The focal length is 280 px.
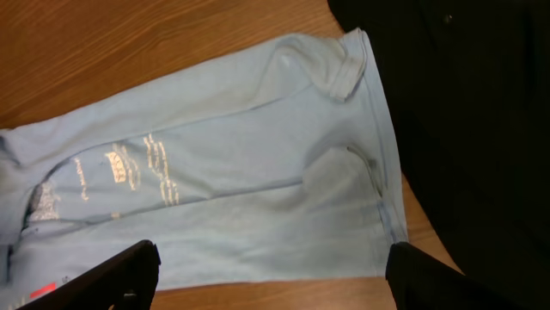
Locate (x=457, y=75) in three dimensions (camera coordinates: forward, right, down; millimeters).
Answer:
(231, 155, -66)

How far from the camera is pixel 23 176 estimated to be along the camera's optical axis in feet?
1.266

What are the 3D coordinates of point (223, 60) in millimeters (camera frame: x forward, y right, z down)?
(299, -52, -100)

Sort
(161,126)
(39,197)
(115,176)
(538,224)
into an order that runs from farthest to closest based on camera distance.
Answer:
(39,197) → (115,176) → (161,126) → (538,224)

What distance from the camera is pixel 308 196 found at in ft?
0.955

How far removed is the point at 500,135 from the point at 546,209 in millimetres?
72

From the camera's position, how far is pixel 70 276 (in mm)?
383

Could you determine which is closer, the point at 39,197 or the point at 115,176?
the point at 115,176

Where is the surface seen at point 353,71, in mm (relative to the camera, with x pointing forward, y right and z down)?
(264, 77, -78)

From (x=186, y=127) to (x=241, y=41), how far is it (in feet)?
0.369

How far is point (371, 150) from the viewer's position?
27.2 centimetres

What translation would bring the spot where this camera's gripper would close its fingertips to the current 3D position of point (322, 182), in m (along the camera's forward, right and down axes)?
(0.191, 0.052, -0.006)

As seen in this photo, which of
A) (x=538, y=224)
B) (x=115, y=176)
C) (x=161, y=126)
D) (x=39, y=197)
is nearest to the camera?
(x=538, y=224)

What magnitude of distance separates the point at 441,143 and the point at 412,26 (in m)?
0.105

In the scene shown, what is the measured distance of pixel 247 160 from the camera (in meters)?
0.304

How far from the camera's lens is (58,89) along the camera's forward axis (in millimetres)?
357

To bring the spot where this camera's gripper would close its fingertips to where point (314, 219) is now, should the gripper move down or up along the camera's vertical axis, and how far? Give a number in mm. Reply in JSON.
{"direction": "down", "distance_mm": 33}

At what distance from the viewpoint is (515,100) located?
0.728ft

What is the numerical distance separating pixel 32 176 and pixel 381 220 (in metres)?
0.455

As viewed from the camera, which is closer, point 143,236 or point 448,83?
point 448,83

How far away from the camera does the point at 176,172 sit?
32.7 cm

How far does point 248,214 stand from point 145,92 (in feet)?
0.611

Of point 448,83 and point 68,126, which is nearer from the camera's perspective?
point 448,83

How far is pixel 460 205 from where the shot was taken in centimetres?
25.1

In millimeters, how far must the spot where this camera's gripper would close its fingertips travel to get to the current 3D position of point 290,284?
239

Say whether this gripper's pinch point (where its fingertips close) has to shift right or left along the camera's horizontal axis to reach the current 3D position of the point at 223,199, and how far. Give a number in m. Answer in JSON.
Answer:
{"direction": "left", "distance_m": 0.056}

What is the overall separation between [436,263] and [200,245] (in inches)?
11.63
